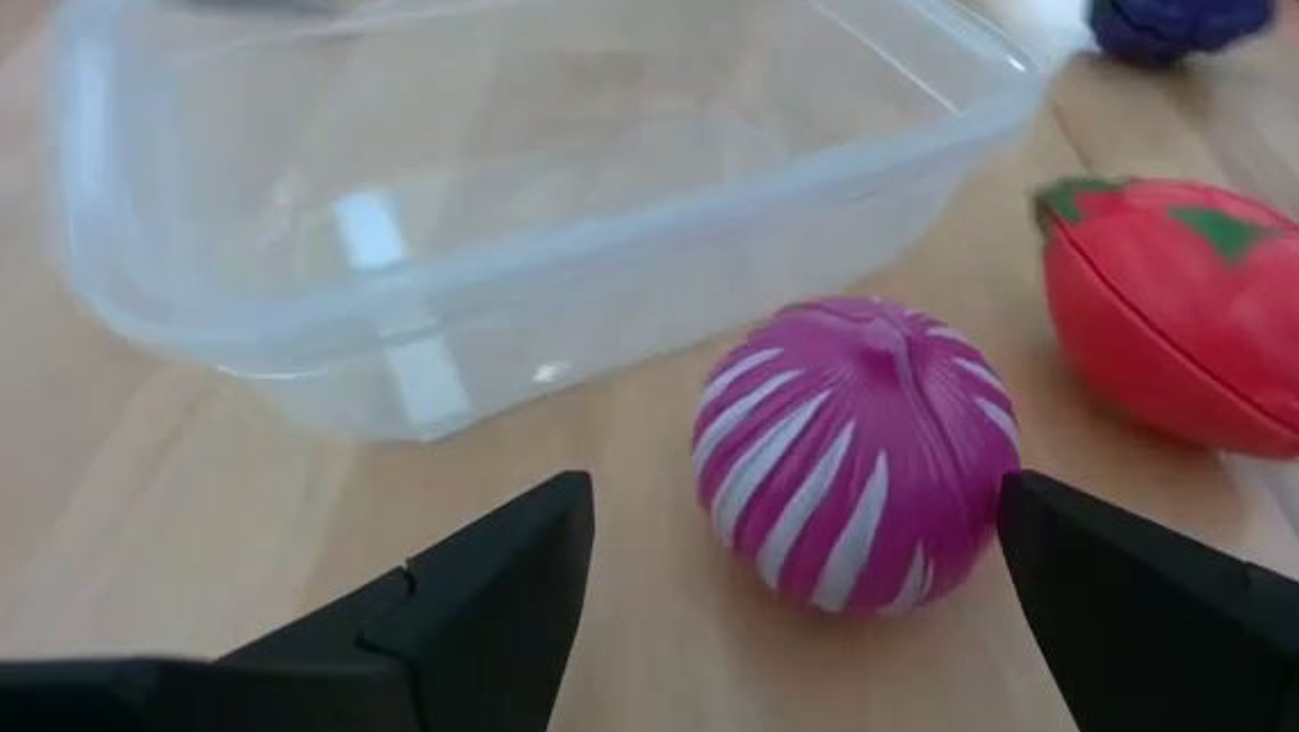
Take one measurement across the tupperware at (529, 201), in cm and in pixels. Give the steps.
True span ≈ 15.8 cm
Opposite edges: (55, 201), (942, 201)
Span in the image = 942 − 55 = 887 px
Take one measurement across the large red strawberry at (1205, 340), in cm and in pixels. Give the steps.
True span ≈ 4.9 cm
Opposite edges: (1203, 443), (1210, 188)
Span in the image = √((1210 − 1203)² + (443 − 188)²) = 255 px
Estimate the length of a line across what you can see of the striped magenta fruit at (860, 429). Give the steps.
True span ≈ 5.0 cm
Opposite edges: (800, 598), (903, 308)
Span in the image = √((903 − 800)² + (598 − 308)²) = 308 px
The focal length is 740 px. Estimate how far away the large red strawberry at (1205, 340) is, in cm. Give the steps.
Depth = focal length × true span / span in the image = 740 × 4.9 / 255 = 14.2 cm
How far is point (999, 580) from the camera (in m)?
0.138
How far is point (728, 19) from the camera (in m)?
0.279
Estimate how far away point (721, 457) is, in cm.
11.7
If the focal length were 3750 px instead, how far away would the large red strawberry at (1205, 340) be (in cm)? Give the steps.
Depth = focal length × true span / span in the image = 3750 × 4.9 / 255 = 72.1 cm
